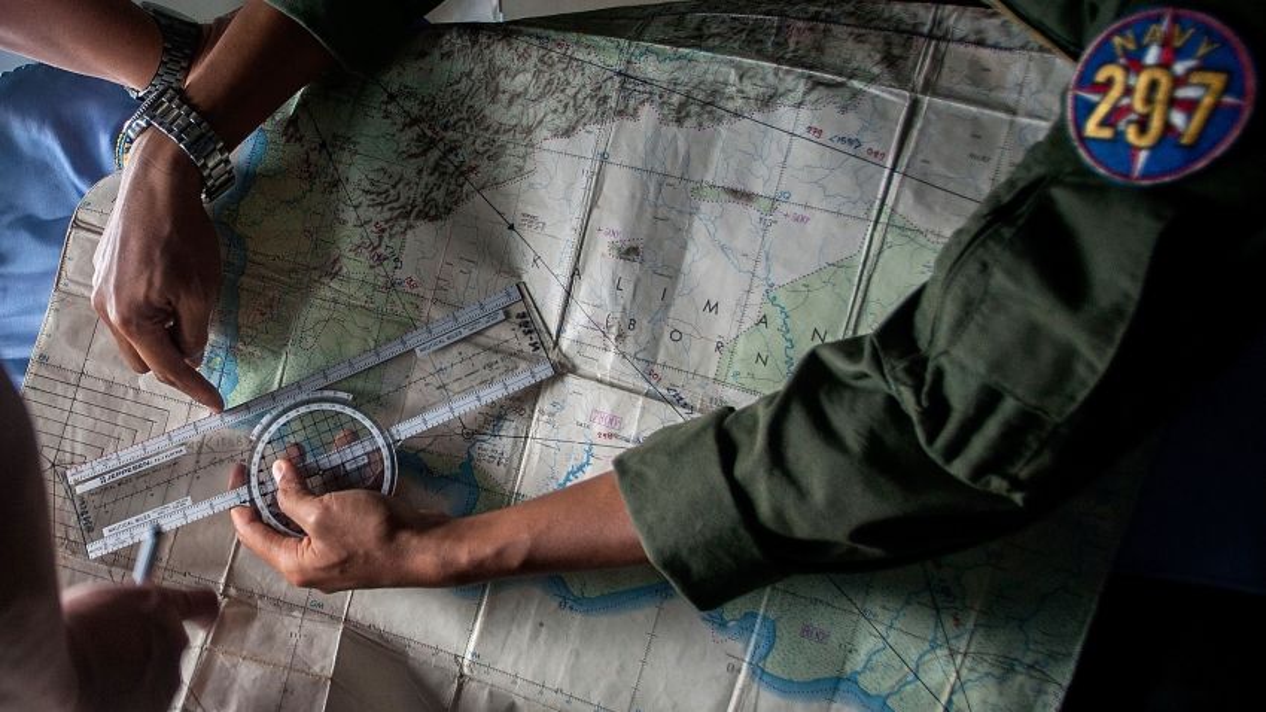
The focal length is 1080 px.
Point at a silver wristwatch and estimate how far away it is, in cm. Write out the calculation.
Location: (183, 136)
Endpoints: (140, 106), (233, 178)
Apparent size = √((233 − 140)² + (178 − 106)²) = 118 px
Physical size ≈ 7.4 cm
Distance = focal length × physical size ÷ apparent size = 1080 × 7.4 ÷ 118 = 67.7 cm
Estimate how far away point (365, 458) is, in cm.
69.5
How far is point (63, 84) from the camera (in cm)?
77.4
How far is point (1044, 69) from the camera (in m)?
0.65
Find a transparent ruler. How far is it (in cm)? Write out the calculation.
Location: (316, 428)
Endpoints: (79, 522), (544, 334)
Apparent size = √((544 − 79)² + (522 − 334)²) = 502 px
Physical size ≈ 32.5 cm
Distance = focal length × physical size ÷ apparent size = 1080 × 32.5 ÷ 502 = 69.9 cm
